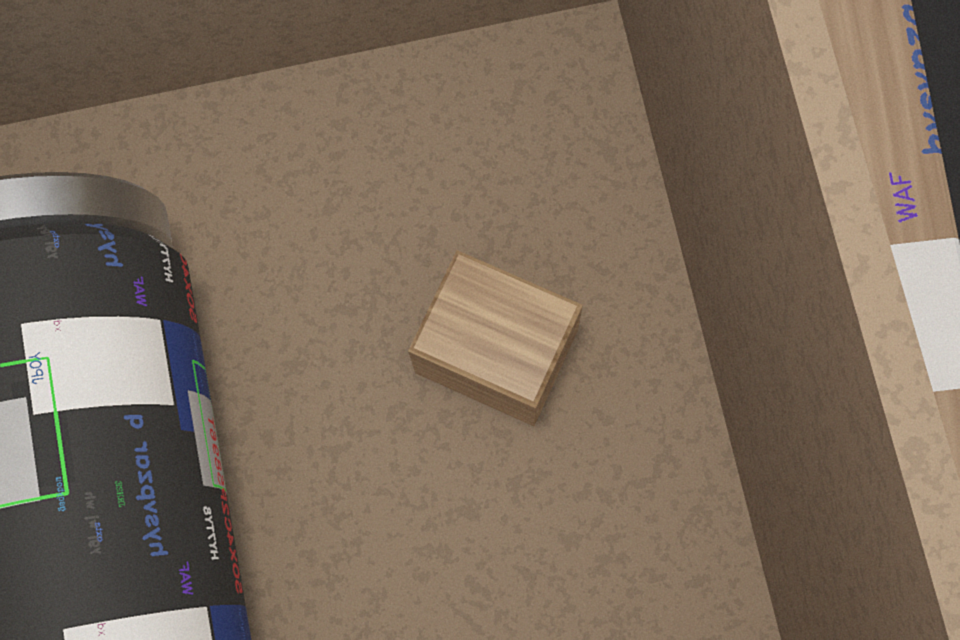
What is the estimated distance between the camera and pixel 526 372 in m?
0.416

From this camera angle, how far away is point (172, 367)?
38.8 cm

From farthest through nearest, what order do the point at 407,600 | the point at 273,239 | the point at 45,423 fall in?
the point at 273,239 → the point at 407,600 → the point at 45,423

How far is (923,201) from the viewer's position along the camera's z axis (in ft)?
1.525

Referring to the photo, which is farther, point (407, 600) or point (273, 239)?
point (273, 239)

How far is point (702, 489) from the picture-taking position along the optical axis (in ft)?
1.448

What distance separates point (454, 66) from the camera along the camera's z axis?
0.476 meters

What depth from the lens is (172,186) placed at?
46.8cm

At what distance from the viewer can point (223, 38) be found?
44.9cm

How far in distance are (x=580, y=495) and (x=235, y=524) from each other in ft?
0.347

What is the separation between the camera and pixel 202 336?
45.6cm

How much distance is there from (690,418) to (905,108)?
0.416 feet

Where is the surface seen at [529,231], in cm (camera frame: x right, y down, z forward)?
(1.6, -2.8, 46.2)

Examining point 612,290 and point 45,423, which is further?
point 612,290

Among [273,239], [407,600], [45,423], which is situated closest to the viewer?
[45,423]

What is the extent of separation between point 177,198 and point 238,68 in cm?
4.7

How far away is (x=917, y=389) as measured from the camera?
278mm

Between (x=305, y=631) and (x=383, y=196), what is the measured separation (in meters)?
0.139

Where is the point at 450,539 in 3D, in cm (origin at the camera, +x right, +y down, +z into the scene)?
(-0.9, 6.7, 43.9)

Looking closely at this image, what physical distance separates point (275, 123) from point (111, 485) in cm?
15.5

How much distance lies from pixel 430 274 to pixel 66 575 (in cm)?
15.7

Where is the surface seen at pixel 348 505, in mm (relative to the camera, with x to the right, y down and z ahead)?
(-40, 57, 442)

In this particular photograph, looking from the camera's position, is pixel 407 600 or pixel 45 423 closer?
pixel 45 423
